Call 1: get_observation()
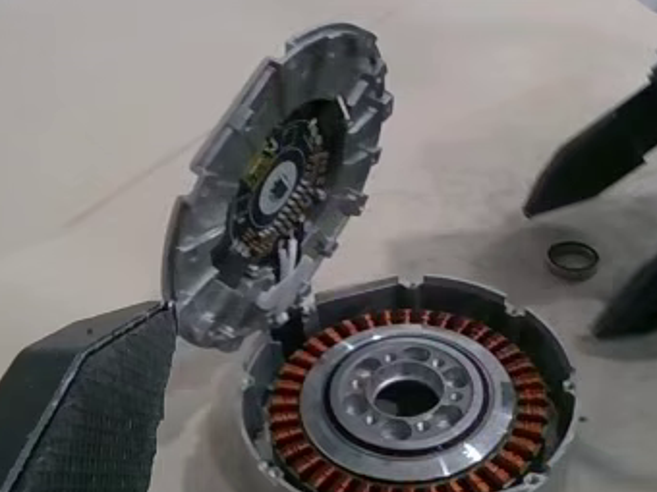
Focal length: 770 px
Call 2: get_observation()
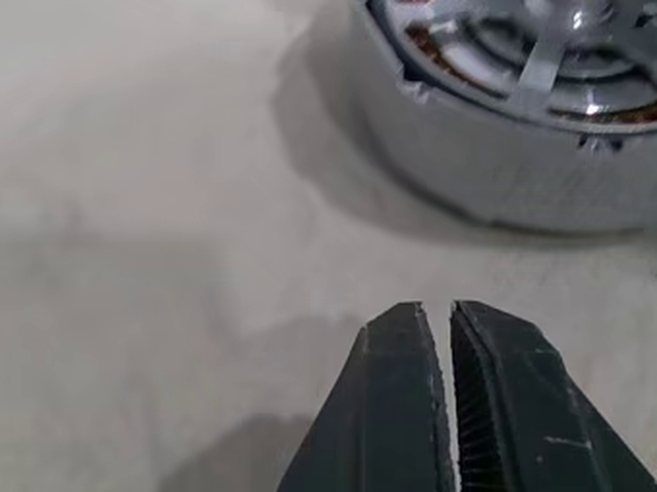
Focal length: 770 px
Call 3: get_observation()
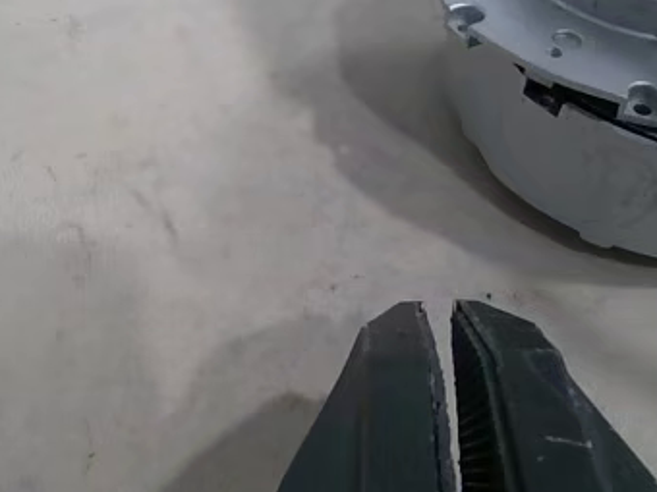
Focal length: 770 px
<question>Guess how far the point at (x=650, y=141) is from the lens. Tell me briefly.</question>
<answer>About 0.120 m.</answer>
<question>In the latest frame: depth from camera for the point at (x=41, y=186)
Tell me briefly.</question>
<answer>About 0.147 m.</answer>
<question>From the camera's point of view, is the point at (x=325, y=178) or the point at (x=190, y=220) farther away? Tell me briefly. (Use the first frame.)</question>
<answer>It would be the point at (x=325, y=178).</answer>
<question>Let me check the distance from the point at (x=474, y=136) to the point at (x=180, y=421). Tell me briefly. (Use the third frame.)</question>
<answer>It's about 0.079 m.</answer>
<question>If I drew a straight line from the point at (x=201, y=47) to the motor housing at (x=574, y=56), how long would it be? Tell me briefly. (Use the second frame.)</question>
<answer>I'd say 0.090 m.</answer>
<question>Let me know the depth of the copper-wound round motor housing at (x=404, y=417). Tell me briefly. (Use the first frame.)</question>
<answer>Estimated at 0.192 m.</answer>
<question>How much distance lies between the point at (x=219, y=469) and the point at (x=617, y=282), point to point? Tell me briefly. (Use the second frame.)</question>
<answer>Roughly 0.079 m in a straight line.</answer>
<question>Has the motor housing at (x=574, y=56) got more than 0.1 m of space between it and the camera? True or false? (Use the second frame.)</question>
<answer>True</answer>
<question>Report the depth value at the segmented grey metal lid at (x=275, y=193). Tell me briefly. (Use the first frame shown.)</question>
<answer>That's 0.190 m.</answer>
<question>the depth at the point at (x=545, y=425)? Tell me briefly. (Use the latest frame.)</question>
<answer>Around 0.068 m.</answer>
